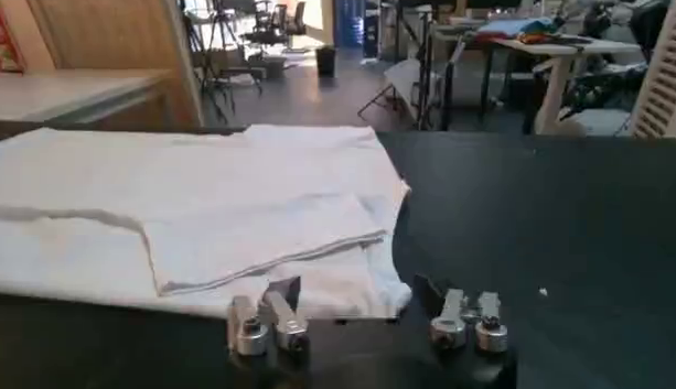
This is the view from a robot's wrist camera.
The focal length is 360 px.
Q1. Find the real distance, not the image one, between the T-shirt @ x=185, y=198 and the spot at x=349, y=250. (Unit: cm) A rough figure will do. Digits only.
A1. 20

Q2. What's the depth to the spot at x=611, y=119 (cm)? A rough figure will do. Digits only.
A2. 233

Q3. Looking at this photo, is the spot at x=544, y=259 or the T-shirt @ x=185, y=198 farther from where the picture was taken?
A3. T-shirt @ x=185, y=198

